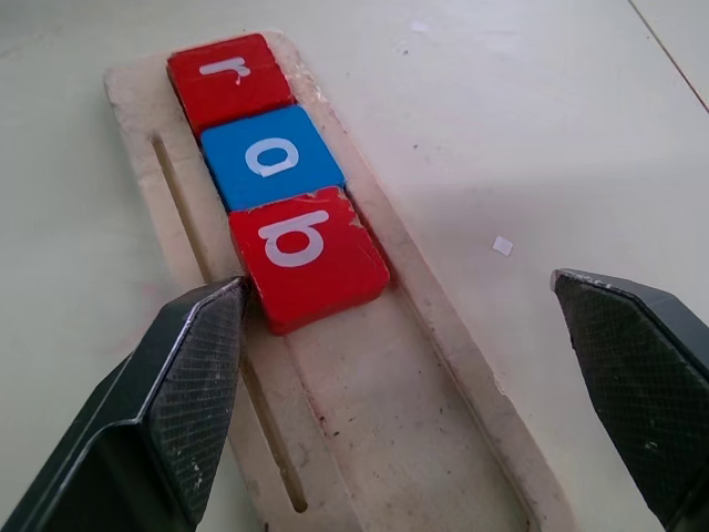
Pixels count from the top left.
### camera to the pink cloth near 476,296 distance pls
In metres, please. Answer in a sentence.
There isn't a pink cloth in this view.

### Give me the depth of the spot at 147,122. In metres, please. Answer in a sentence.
Along the camera's viewing axis, the spot at 147,122 is 0.130 meters out.

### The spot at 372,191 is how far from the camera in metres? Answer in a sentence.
The camera sees the spot at 372,191 at a depth of 0.127 meters.

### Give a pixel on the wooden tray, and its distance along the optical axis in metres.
378,431, 0.099 meters

